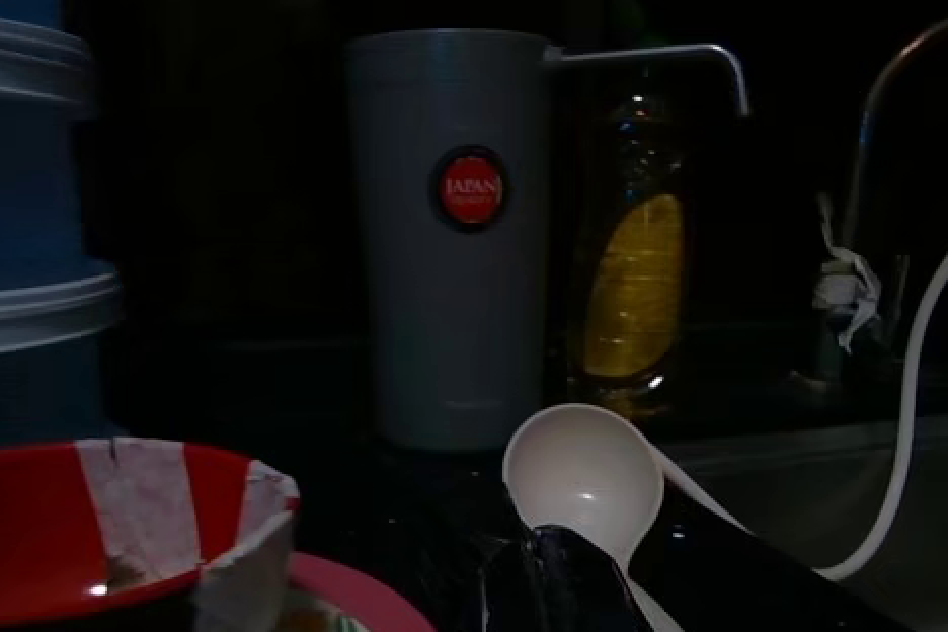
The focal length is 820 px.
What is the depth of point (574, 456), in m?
0.378
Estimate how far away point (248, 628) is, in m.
0.208
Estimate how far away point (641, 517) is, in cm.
36.1
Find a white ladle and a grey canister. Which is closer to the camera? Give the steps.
White ladle: at (580, 470), depth ≈ 37.4 cm
Grey canister: at (444, 104), depth ≈ 43.8 cm
Comparison: 37.4 < 43.8
Closer: white ladle
